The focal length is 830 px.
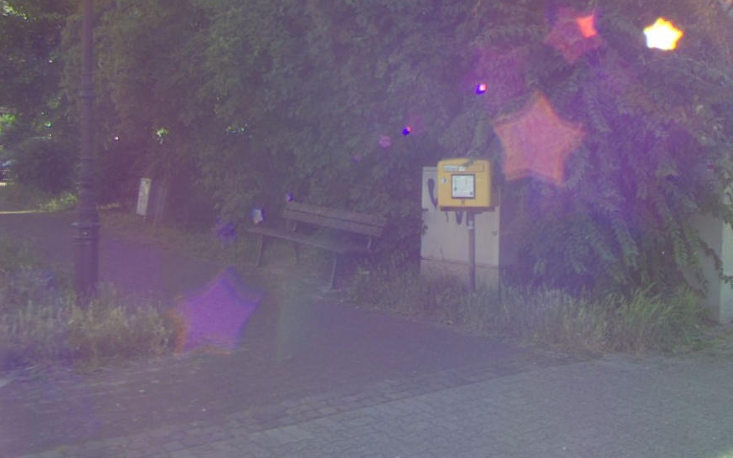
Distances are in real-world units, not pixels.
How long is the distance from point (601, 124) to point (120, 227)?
8983 mm

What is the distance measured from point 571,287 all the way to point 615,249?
0.89 m

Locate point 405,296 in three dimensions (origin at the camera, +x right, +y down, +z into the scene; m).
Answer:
(0.37, 0.63, 8.25)

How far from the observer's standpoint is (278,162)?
41.5 ft

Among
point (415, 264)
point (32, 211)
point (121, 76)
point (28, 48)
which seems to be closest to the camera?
point (415, 264)

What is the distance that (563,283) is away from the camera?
8.38 meters

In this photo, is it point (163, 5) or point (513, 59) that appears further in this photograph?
point (163, 5)

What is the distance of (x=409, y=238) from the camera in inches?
371

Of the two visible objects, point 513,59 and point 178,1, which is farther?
point 178,1

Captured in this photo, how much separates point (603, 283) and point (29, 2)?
47.2 feet

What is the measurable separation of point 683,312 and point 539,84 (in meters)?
2.28

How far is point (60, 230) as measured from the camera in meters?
13.1

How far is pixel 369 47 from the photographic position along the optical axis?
870 cm

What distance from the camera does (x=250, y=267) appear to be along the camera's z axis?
10.4m

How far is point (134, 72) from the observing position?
1191 centimetres

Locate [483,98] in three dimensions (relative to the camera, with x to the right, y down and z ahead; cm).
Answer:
(102, -110, 727)

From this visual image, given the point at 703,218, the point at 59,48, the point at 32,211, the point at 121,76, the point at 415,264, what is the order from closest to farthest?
the point at 703,218 < the point at 415,264 < the point at 121,76 < the point at 59,48 < the point at 32,211

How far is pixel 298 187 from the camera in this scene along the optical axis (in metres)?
12.4

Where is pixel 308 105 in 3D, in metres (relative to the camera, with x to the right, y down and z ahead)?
(-0.67, -1.38, 9.46)

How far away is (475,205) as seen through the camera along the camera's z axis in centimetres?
756

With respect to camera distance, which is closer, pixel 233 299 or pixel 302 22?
pixel 233 299

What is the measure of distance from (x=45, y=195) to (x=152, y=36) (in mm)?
7002

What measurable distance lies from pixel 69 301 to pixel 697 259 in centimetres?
574
